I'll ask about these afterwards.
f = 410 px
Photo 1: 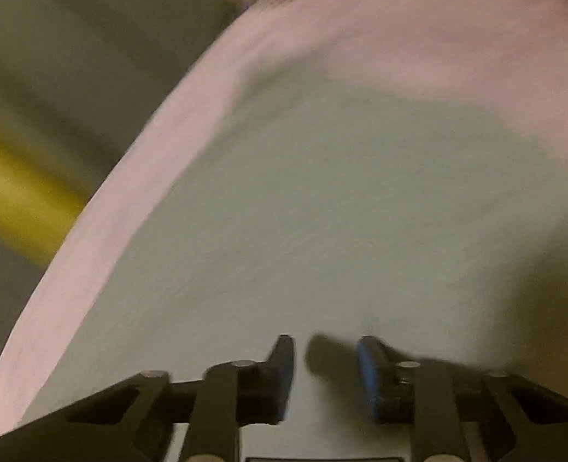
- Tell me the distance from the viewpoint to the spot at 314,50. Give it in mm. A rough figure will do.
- 323 mm.
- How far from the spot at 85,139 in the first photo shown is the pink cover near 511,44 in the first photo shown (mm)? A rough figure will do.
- 1279 mm.
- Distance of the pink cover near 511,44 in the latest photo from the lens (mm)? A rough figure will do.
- 191 mm.
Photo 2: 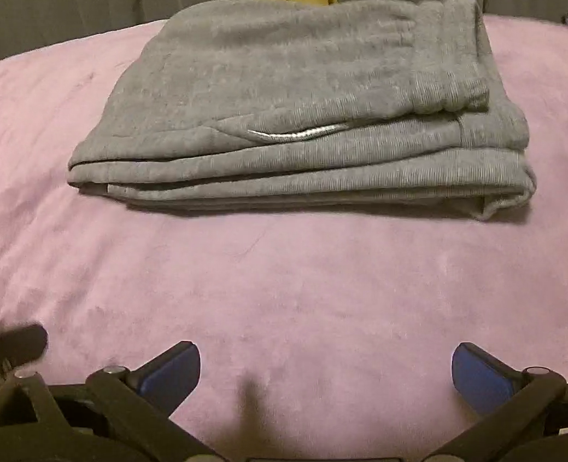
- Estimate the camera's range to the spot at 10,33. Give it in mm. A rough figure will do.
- 1306 mm.
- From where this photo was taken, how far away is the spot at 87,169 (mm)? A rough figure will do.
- 310 mm.
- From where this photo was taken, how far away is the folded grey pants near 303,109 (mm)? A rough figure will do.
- 264 mm.
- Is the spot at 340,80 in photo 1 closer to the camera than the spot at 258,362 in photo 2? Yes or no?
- No.
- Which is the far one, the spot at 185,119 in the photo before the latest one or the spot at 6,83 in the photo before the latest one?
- The spot at 6,83 in the photo before the latest one.
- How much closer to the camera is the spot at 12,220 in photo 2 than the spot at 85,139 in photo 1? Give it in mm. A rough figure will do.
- 869 mm.
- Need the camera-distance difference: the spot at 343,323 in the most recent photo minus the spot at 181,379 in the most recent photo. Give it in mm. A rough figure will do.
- 110 mm.
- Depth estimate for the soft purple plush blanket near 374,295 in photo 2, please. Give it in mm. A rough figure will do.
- 234 mm.
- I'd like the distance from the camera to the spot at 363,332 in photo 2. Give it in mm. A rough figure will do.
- 221 mm.
